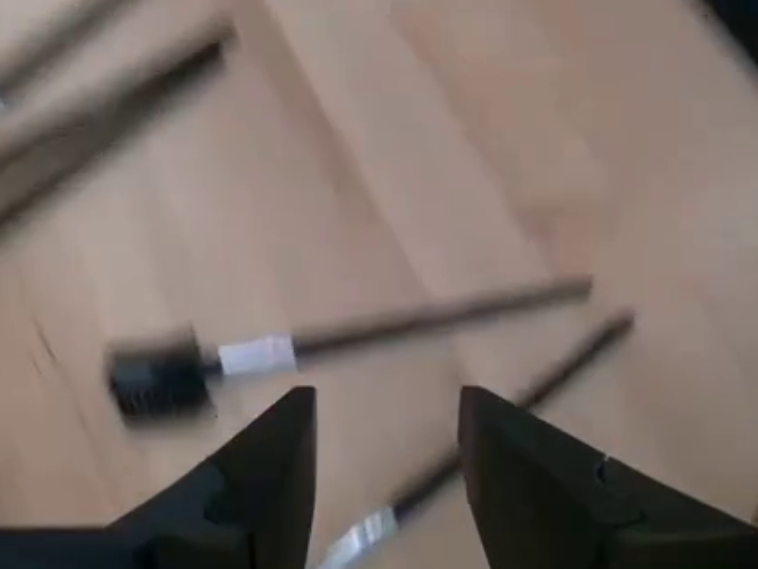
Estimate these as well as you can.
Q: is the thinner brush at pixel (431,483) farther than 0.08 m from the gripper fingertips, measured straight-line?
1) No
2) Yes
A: 1
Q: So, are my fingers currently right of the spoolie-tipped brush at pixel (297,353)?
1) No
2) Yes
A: 2
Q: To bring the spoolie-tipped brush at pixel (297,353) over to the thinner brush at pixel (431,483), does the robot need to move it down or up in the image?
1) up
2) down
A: 2
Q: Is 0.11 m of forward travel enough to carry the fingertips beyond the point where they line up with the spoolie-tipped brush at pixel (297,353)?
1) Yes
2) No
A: 1
